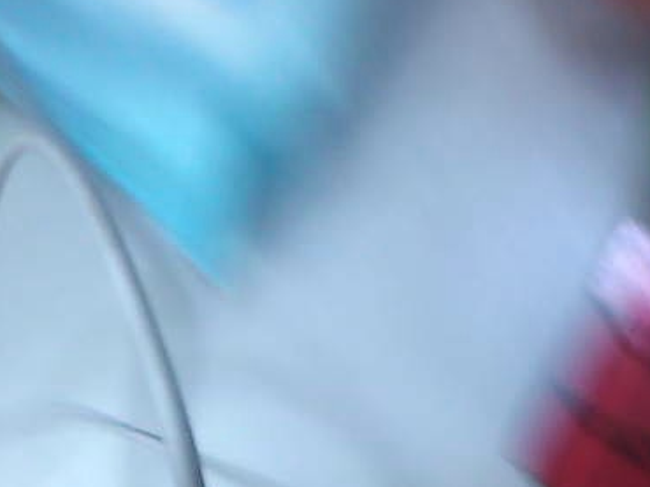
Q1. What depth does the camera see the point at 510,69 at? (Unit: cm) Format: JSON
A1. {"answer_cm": 25.5}

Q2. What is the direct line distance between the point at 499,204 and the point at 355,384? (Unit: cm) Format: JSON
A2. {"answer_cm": 7.3}

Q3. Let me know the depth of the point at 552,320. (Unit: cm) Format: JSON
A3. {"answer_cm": 24.2}

